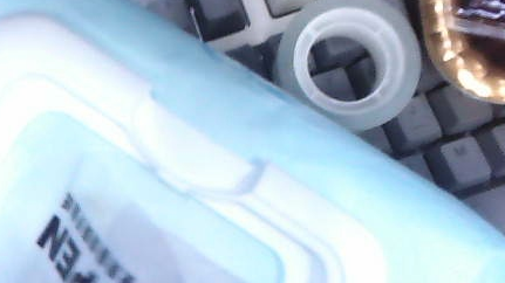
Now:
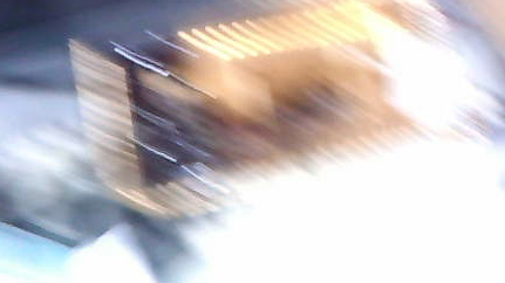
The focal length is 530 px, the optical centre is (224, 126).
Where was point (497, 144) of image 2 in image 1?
out of view
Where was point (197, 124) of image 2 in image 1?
out of view
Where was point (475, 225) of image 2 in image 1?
out of view
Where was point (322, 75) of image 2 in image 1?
out of view
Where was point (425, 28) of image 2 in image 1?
out of view
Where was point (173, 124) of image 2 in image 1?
out of view
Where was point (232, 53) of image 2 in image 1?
out of view
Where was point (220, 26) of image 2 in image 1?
out of view
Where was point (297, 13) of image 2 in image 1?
out of view
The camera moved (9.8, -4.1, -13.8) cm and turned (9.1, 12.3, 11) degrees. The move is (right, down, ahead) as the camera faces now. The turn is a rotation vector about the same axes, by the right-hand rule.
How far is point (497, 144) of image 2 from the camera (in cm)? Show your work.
Match in image 1: out of view, so can't triangulate
Depth ≈ 42.4 cm
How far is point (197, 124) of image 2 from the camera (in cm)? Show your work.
Match in image 1: out of view, so can't triangulate
Depth ≈ 33.4 cm
